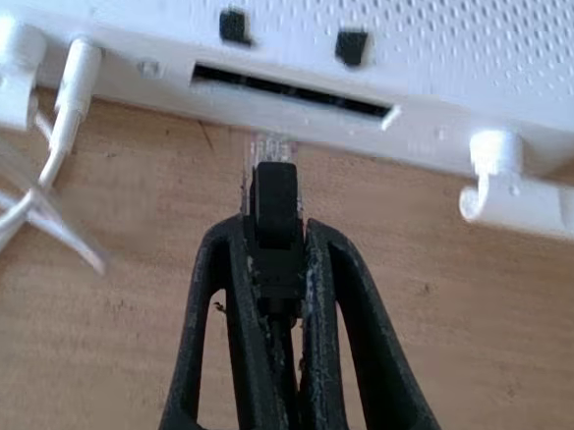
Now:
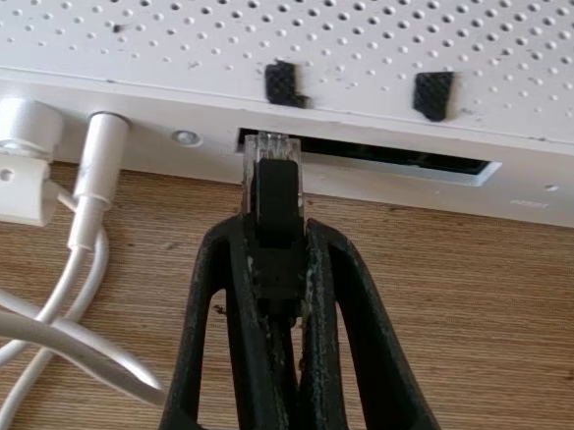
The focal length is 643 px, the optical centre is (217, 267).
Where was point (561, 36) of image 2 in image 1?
[452, 11]
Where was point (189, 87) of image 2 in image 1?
[154, 18]
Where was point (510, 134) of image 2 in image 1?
[408, 87]
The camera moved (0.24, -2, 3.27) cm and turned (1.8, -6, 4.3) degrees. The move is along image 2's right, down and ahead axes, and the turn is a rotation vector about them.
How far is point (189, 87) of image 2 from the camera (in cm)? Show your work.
In image 1: (154, 18)
Lens distortion: small
Without the rotation = (154, 18) rotated by (-1.8, 6, -4.3) degrees = (204, 45)
Disparity in y = 45 - 87 = -42 px
Pixels from centre = 45 - 267 = -222 px
Depth = (focal length × move down - pixels from centre × move ahead) / disparity = (643 × (-2) - (-222) × 3.27) / (-42) = (-1286 - (-725.94)) / (-42) = -560.06 / (-42) = 13.3 cm
